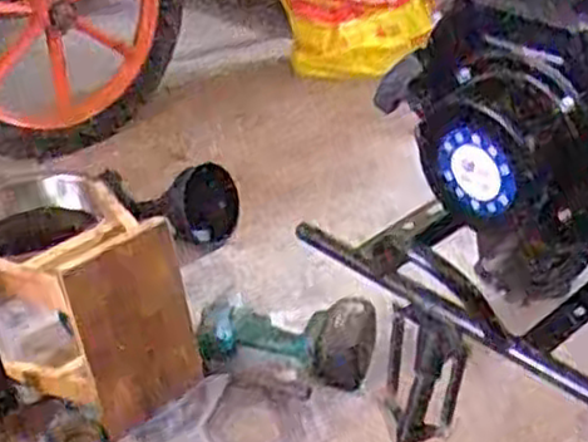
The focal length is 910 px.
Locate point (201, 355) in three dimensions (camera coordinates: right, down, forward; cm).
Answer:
(-12.7, 18.5, 124.6)

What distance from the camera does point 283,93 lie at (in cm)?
204.3

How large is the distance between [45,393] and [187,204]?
46.5 cm

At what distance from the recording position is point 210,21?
2.437m

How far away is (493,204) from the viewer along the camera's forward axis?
82.2 cm

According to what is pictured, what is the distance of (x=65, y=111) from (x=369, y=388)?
1.082 m

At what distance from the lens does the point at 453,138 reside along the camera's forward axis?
0.826 metres

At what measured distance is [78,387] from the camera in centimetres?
123.4

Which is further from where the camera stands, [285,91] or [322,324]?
[285,91]

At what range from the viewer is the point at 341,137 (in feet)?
6.414

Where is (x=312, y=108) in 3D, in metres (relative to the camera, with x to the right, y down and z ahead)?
(0.041, -0.245, 2.008)

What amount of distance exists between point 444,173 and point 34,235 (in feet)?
3.597

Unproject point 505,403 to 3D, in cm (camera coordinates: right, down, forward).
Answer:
(27.6, 23.8, 119.3)

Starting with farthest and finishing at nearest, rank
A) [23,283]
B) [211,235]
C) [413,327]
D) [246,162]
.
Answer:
[246,162] > [211,235] > [23,283] > [413,327]

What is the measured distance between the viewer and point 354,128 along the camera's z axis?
196.0cm

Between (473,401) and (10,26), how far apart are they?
3.873 feet

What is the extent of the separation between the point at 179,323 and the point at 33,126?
0.986 m

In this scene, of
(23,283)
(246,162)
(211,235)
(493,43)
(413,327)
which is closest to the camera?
(493,43)

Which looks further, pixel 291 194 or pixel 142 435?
pixel 291 194

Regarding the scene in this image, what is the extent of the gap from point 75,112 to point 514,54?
1.388 metres

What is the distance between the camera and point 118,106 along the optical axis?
215.2 cm

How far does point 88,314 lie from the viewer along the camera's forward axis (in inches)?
46.59

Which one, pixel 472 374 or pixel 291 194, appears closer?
pixel 472 374
